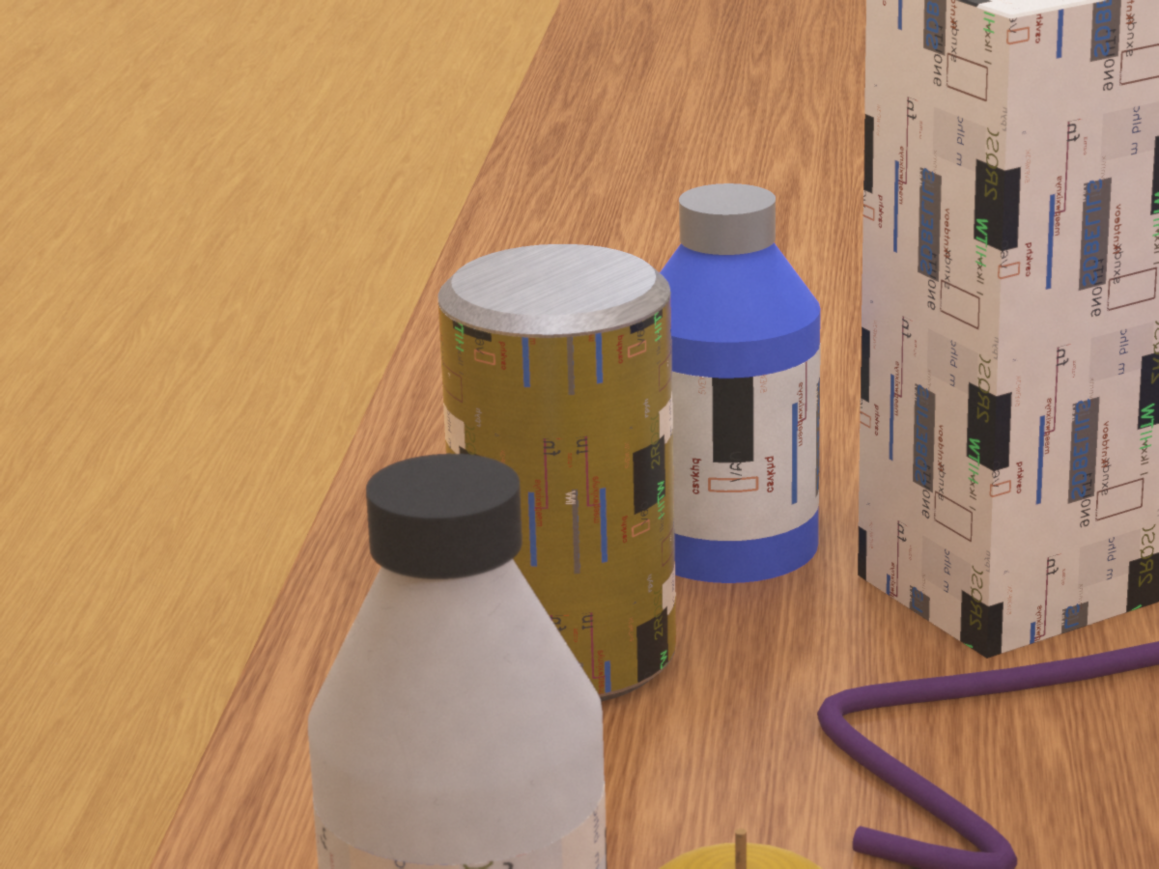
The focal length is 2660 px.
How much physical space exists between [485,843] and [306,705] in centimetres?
27.1

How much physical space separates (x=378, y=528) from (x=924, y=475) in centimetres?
32.2

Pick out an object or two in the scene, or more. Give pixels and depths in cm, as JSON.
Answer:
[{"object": "bottle", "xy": [454, 694], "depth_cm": 51.2}]

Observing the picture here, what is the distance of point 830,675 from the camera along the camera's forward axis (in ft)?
2.59

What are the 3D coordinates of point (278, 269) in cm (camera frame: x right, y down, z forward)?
(-38.4, -21.0, 340.0)

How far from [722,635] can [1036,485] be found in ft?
0.35

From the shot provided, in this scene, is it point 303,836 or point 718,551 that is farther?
point 718,551

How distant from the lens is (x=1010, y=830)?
0.71m

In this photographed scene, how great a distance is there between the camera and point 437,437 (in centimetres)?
95.7

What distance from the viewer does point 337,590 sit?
2.783 feet

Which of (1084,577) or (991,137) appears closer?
(991,137)

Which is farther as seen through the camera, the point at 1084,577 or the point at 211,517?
the point at 211,517

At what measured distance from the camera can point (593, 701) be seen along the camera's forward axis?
535 mm

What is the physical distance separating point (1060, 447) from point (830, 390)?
214 mm

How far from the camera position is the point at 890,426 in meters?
0.81

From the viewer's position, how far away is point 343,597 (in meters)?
0.84

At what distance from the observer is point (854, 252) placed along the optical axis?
1.12m

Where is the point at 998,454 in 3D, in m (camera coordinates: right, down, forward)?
(0.121, 0.006, 0.768)
